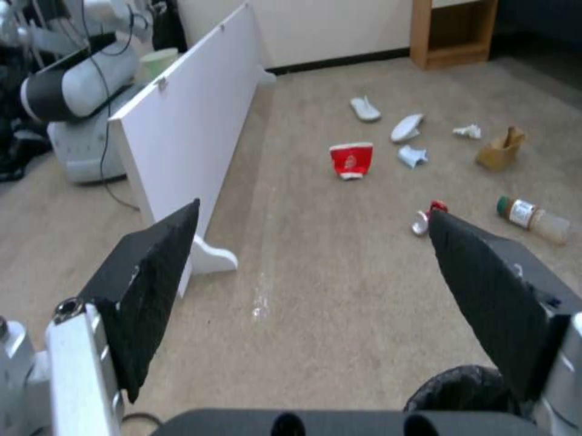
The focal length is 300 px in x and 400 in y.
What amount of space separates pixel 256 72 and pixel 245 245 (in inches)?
55.45

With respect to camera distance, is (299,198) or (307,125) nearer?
(299,198)

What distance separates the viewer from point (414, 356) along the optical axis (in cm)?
64.9

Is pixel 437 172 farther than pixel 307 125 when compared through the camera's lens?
No

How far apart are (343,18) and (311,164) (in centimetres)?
125.1

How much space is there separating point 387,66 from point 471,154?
1.111m

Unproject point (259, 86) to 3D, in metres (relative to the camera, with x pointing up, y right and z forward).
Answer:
(0.715, -0.229, 2.154)

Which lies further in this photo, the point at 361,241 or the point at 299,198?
the point at 299,198

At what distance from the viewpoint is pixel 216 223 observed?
1086mm

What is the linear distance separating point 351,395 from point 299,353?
138mm

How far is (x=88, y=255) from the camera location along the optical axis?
3.471 ft

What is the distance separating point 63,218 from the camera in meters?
1.264

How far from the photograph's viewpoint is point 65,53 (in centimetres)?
148.3

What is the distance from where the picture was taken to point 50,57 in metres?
1.512

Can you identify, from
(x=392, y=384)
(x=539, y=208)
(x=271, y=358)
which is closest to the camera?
(x=392, y=384)

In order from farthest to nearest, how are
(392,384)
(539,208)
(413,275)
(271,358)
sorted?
(539,208) > (413,275) > (271,358) > (392,384)

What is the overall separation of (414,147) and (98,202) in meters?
1.399

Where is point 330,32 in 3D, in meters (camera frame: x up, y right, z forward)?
(1.011, 0.283, 2.154)

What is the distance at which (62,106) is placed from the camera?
120.5 cm

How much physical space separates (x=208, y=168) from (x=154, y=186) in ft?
1.235

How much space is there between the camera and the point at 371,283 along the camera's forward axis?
804mm

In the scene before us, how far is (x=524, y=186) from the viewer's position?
1.003m

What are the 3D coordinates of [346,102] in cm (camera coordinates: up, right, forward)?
(50.6, 32.3, 173.4)
